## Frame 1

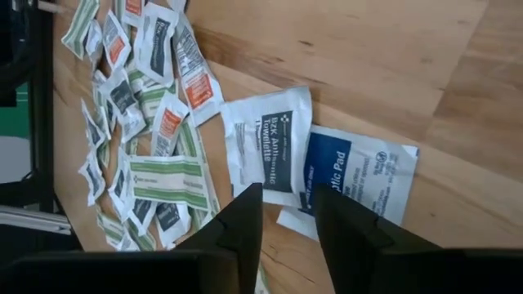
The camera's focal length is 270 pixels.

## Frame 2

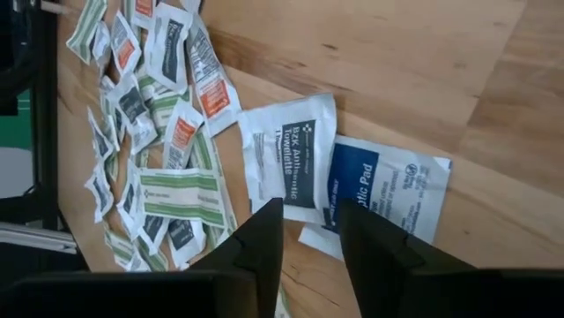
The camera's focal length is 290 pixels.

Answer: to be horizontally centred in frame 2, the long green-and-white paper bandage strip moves right.
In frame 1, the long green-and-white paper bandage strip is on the left.
